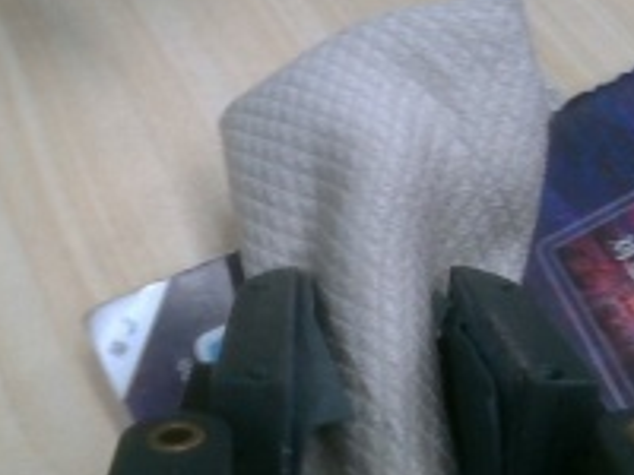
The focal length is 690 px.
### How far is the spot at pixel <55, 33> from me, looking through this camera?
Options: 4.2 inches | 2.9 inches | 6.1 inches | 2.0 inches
6.1 inches

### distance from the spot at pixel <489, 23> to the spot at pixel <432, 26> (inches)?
0.4 inches

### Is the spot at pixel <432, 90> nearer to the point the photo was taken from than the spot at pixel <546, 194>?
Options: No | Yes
Yes

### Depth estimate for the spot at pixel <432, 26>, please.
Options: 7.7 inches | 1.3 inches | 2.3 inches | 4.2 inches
4.2 inches

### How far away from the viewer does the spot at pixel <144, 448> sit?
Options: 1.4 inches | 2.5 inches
2.5 inches

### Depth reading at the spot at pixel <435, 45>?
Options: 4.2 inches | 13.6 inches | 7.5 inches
4.2 inches

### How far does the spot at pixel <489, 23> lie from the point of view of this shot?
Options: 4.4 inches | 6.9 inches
4.4 inches

